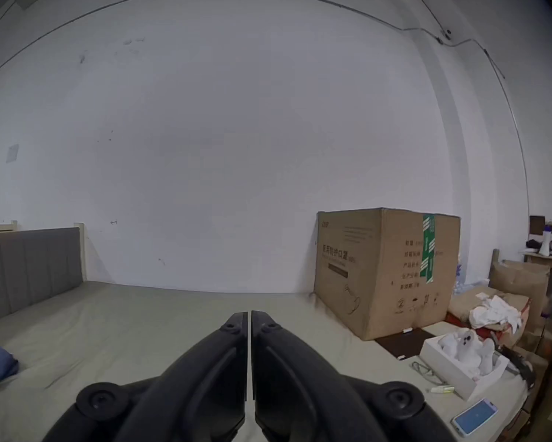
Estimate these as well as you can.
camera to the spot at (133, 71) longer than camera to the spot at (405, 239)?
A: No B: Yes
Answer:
B
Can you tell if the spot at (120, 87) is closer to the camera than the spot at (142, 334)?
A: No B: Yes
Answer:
A
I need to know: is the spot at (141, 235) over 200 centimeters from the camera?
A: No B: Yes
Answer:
A
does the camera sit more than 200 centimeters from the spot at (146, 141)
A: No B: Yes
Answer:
A
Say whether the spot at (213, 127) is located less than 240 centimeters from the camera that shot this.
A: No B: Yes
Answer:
B
